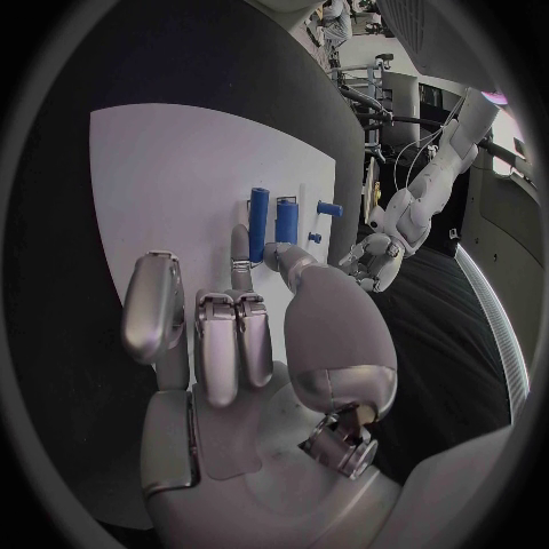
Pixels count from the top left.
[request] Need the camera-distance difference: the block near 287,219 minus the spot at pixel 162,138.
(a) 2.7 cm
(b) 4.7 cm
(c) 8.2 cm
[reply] c
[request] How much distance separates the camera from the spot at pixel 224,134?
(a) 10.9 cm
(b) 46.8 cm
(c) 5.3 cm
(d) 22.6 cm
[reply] a
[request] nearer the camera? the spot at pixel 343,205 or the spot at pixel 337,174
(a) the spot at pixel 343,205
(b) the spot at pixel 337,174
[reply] b
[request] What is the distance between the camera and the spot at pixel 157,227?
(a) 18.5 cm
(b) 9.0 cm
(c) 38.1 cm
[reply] b
